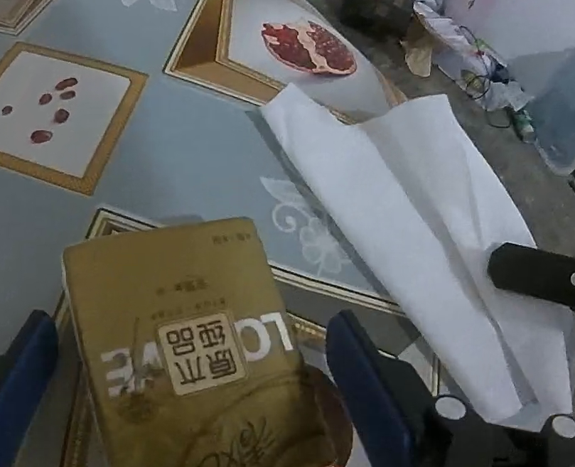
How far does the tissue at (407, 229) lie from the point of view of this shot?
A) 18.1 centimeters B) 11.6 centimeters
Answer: A
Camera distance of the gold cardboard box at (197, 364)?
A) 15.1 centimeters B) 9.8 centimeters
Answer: B
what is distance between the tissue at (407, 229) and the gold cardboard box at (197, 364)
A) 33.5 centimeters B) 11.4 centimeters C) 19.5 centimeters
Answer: B
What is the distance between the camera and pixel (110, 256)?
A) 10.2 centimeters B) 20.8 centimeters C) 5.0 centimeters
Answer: A
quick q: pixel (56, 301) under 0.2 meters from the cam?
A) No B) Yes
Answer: B
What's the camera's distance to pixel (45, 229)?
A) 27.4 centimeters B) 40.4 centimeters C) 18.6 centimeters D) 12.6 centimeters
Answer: D
